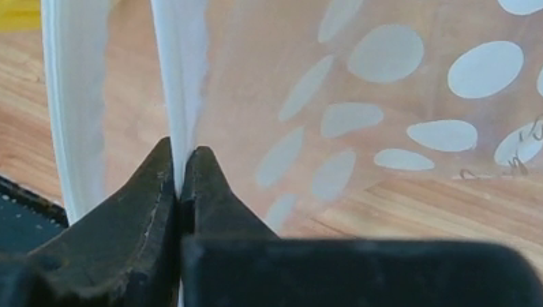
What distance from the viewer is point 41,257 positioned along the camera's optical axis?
77 millimetres

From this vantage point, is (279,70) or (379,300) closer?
(379,300)

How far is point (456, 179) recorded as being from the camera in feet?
1.139

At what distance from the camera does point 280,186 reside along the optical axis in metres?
0.350

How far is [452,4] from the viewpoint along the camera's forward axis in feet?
1.092

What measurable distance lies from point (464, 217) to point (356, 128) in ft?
0.251

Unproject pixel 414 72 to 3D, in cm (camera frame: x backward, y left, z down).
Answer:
(-34.1, -8.0, -4.7)

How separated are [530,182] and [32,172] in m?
0.330

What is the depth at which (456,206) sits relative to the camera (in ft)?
1.142

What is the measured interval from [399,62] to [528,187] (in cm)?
9.6

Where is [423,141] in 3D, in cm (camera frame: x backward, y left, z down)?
(-35.0, -8.6, -0.8)

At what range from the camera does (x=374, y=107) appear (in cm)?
34.6

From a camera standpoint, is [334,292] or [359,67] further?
[359,67]

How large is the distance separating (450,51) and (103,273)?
0.991ft

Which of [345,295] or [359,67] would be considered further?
[359,67]

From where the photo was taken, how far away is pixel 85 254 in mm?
78

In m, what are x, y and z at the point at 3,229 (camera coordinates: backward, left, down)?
(-0.436, 0.205, 0.058)

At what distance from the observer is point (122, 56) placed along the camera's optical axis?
394 mm

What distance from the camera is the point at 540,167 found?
0.334m

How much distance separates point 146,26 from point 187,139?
28.3cm
